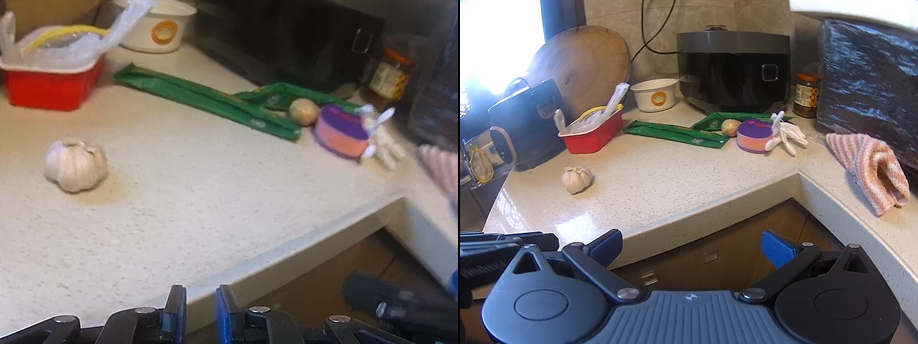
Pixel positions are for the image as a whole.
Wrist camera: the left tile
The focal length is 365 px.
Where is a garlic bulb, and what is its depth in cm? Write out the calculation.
Pixel: (76, 166)
Edges: (76, 140), (76, 193)
Size in pixels = 193 - 140 = 53 px
True size ≈ 4.3 cm
Distance from the camera = focal length · true size / size in pixels = 365 · 4.3 / 53 = 29.6 cm
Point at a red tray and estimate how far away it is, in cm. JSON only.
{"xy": [51, 82], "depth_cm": 35.9}
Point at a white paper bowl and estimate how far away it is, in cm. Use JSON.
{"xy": [159, 24], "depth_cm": 53.4}
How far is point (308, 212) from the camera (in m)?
0.332
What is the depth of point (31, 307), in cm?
20.7
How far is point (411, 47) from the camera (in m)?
0.584
